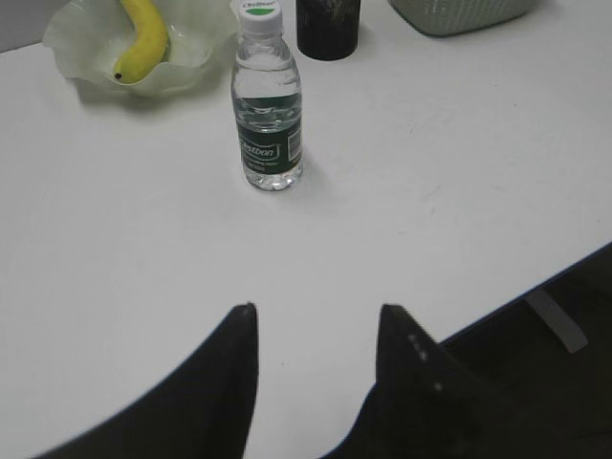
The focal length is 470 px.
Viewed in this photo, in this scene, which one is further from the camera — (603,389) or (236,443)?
(603,389)

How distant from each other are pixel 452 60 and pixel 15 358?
1.776ft

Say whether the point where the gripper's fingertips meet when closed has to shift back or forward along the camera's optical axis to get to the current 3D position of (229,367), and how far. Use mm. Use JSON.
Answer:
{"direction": "back", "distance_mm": 33}

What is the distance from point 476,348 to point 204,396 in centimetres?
112.9

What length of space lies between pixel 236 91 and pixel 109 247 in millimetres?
176

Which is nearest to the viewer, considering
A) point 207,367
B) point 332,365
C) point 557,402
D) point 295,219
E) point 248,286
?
point 207,367

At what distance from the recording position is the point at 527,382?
41.04 inches

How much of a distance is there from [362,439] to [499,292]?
0.534ft

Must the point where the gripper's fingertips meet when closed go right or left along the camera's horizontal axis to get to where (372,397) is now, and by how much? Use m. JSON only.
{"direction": "right", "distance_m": 0.044}

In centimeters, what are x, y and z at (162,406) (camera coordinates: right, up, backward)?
(-2.2, -3.0, -7.4)

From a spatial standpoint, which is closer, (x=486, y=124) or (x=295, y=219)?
(x=295, y=219)

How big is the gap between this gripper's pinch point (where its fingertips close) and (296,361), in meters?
0.243

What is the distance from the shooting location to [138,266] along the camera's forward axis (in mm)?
401

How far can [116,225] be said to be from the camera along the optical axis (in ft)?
1.400

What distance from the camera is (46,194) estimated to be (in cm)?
44.8

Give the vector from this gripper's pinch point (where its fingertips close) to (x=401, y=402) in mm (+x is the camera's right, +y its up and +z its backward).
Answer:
(16, -2, 26)

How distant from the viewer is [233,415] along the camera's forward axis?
0.299 feet

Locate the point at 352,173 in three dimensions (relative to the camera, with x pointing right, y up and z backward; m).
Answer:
(0.046, 0.038, -0.465)

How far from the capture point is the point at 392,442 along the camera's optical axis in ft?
0.335

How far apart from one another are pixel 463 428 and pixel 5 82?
2.084 ft

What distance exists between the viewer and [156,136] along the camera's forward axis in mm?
498

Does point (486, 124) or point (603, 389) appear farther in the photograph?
point (603, 389)

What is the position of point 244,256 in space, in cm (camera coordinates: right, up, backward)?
(-5.3, -3.9, -40.6)

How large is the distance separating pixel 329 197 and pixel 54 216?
25.2 cm

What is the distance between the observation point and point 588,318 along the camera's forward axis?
3.708 feet

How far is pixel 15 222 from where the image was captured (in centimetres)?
42.8

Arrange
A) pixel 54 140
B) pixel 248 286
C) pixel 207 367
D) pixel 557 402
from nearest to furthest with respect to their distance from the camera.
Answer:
1. pixel 207 367
2. pixel 248 286
3. pixel 54 140
4. pixel 557 402
